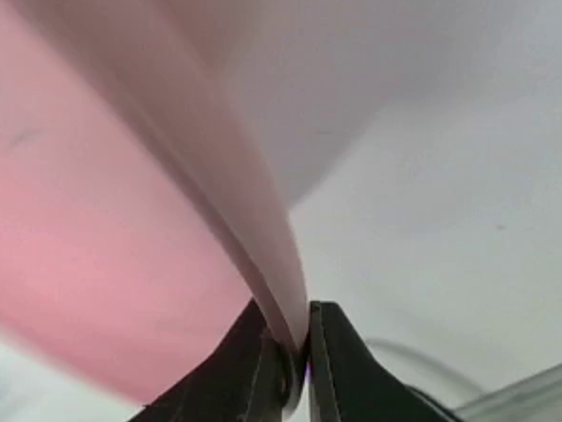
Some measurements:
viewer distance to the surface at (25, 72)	0.162 m
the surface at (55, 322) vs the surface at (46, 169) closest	the surface at (46, 169)
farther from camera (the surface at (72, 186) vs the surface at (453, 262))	the surface at (453, 262)
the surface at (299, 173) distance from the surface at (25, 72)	0.076 m
